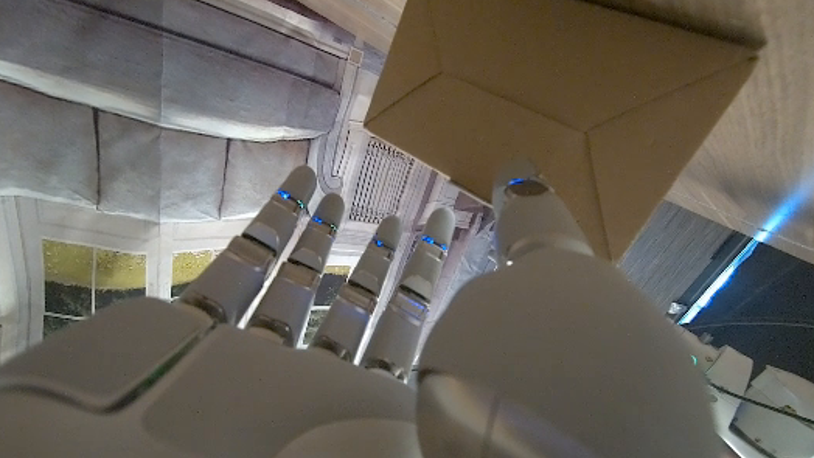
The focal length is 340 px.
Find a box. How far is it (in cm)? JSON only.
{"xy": [564, 89], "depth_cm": 15.0}
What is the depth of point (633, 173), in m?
0.14
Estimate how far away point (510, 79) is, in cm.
16.0
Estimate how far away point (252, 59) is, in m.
0.56
